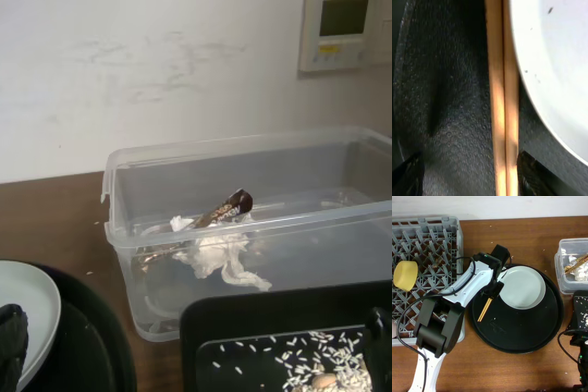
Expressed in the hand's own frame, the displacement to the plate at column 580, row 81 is 5.6 centimeters right, 4.0 centimeters up and 1.3 centimeters forward.
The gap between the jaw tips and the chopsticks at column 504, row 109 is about 3.3 centimeters.
